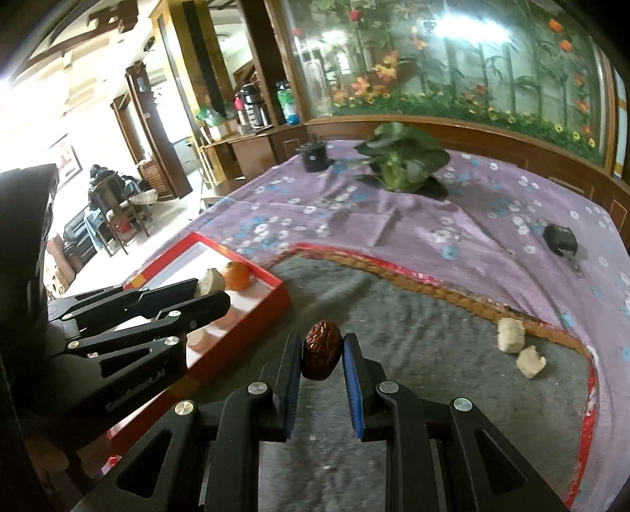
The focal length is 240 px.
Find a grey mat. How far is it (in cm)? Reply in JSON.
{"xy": [433, 355], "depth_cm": 17.4}
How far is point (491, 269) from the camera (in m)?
0.211
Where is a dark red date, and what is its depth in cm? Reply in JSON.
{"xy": [321, 355], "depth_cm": 10.9}
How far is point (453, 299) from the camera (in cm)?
19.9
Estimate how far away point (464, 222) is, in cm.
27.1
